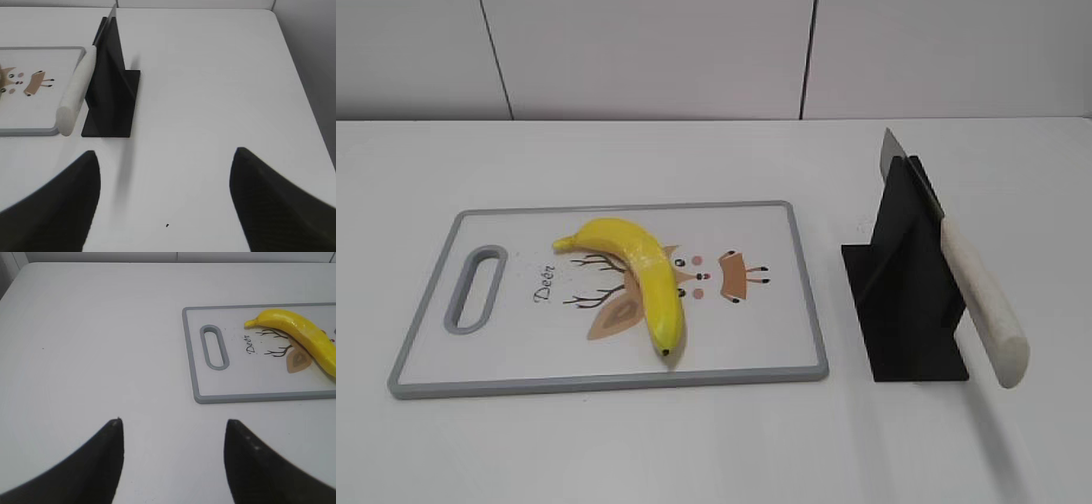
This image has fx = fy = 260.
[request] Range to the board seen at 195,378?
[reply] Roughly 42.0 centimetres.
[request] Kindly provide the distance between the board seen at 195,378 and the point at 282,417.
[reply] It comes to 14.1 centimetres.
[request] Looking at this photo, is the point at 252,477 farther from the camera than the point at 72,495? (Y/N)
[reply] Y
